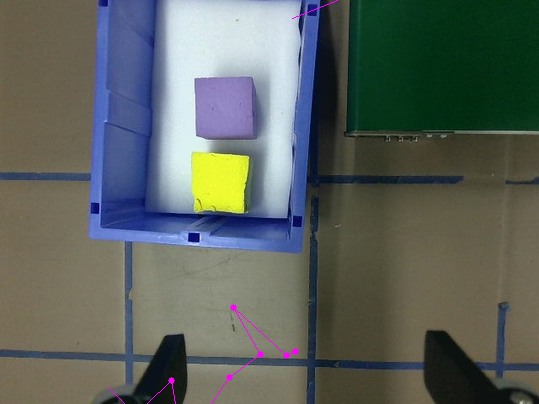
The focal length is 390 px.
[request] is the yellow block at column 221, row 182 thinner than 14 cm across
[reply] Yes.
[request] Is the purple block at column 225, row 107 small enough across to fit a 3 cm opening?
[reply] No.
